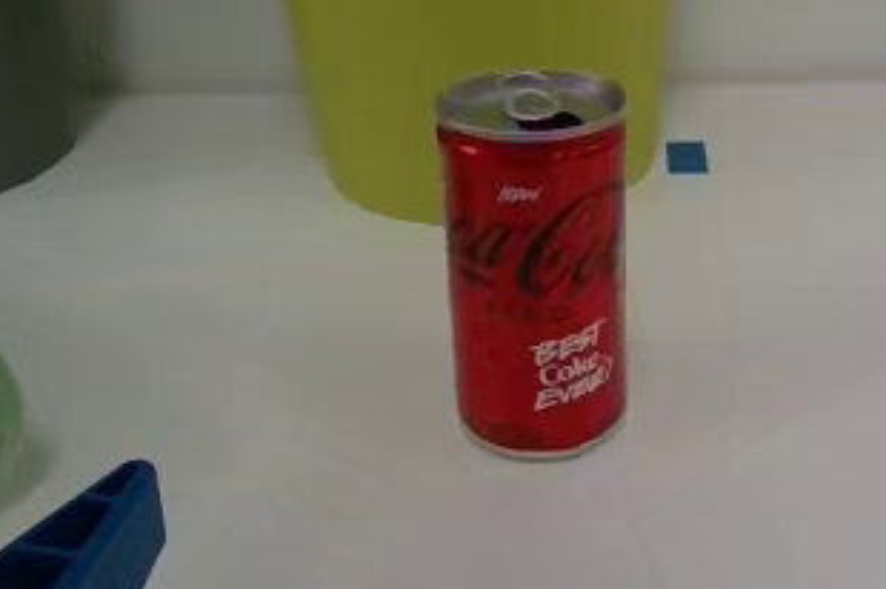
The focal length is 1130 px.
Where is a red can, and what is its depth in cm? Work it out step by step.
Position in the image: (535, 258)
Edge pixels: (530, 75), (530, 453)
Apparent size = 453 − 75 = 378 px
Actual size ≈ 10.9 cm
Distance = focal length × actual size ÷ apparent size = 1130 × 10.9 ÷ 378 = 32.6 cm
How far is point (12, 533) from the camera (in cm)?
30.5
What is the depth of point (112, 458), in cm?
33.4
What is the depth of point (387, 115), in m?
0.456
